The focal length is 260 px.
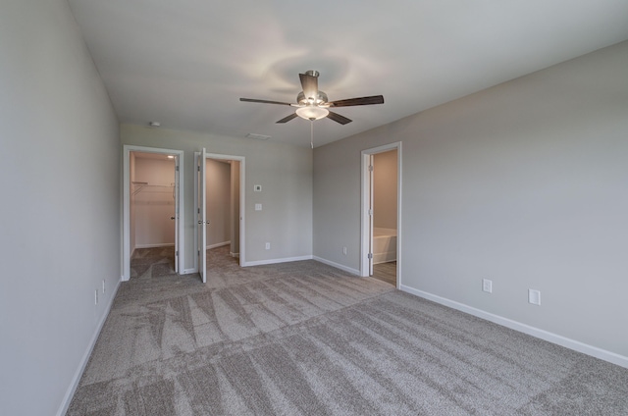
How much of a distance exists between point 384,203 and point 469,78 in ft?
13.8

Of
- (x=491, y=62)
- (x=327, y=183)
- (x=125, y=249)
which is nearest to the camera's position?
(x=491, y=62)

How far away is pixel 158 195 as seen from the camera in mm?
7512

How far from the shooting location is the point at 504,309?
2.70 m

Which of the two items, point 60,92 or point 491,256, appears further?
point 491,256

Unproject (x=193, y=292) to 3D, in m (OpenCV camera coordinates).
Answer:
(-1.63, 1.15, 3.59)

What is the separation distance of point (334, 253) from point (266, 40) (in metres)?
3.90

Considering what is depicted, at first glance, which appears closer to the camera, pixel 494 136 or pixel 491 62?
pixel 491 62

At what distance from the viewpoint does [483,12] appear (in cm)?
175

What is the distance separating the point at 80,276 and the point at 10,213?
1181 millimetres

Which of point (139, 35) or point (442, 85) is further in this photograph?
point (442, 85)

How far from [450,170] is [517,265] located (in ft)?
4.03

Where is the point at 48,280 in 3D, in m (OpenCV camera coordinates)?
(-1.39, 0.38, 1.38)

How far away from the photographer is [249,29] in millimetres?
1930

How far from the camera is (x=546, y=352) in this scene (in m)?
2.22

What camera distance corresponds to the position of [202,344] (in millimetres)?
2301

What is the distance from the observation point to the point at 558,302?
2355 mm

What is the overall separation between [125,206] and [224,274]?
1.87m

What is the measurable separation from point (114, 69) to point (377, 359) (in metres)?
3.48

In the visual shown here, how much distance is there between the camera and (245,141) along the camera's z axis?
5.06 metres

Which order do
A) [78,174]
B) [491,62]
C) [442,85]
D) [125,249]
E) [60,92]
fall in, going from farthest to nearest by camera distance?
[125,249] → [442,85] → [491,62] → [78,174] → [60,92]

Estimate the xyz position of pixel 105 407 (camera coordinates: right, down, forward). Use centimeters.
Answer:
(-125, 120, 159)

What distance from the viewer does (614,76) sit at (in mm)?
2070
